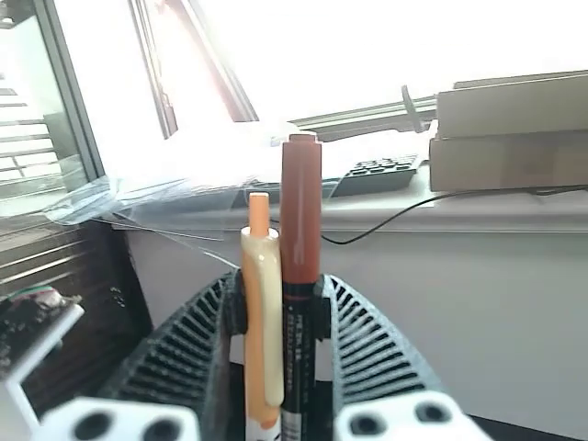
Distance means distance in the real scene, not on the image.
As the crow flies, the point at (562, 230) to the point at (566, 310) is 0.083 metres.
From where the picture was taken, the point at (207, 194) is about 0.530 metres away.
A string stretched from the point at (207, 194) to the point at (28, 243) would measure 0.345 metres.
